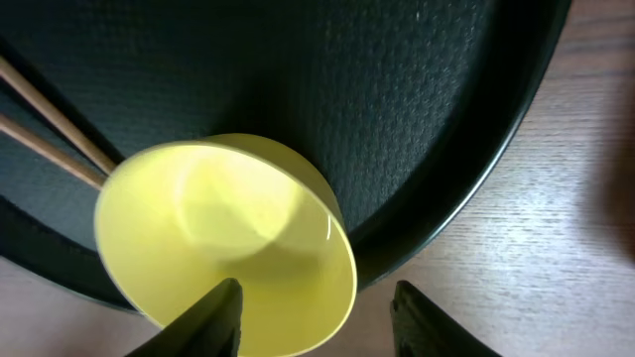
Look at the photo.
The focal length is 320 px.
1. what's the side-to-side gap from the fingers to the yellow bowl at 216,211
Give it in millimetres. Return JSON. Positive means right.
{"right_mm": -56}
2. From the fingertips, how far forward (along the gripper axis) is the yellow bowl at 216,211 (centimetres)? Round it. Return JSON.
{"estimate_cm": 8}
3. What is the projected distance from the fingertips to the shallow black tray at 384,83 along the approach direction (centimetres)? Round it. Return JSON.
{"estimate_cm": 8}
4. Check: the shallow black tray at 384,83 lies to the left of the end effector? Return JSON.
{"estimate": false}
